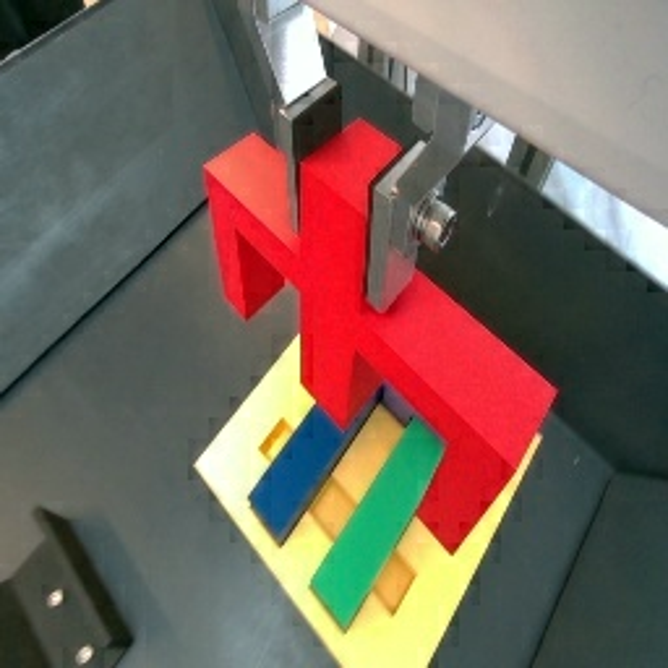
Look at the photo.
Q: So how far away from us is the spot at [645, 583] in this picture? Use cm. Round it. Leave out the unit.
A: 34
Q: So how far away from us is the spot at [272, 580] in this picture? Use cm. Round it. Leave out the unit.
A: 39
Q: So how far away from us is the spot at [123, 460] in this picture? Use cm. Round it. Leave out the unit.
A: 43
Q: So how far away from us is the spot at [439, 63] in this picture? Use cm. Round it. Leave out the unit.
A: 7
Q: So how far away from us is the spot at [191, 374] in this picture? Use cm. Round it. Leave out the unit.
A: 46
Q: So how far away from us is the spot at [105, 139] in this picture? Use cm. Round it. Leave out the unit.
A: 49
